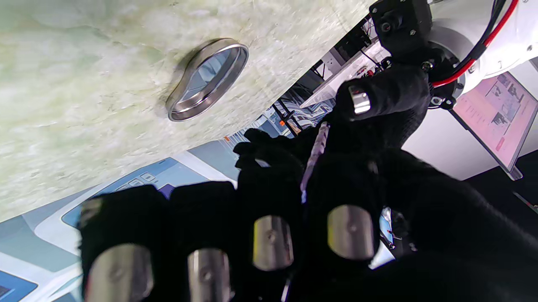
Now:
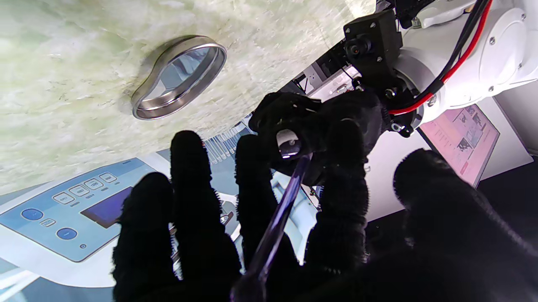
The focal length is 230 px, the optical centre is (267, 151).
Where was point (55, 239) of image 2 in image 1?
hidden
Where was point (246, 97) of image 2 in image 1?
[266, 90]
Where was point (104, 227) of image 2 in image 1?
hidden
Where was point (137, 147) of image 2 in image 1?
[170, 147]
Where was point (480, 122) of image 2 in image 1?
[517, 93]
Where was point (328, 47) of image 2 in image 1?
[346, 31]
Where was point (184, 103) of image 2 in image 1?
[212, 102]
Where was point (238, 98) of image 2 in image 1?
[260, 92]
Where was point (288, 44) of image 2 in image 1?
[306, 33]
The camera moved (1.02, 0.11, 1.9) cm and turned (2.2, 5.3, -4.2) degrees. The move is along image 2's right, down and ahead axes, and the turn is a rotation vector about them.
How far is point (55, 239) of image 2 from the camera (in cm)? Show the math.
Same point in image 1: hidden, so can't triangulate
Depth ≈ 44.1 cm
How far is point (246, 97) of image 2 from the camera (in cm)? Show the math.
Same point in image 1: (266, 90)
Lens distortion: small
Corrected for the turn = (266, 90) rotated by (-2.2, -5.3, 4.2) degrees = (249, 98)
Parallax in x = 249 − 246 = 3 px, too small to triangulate
Depth ≈ 74.7 cm
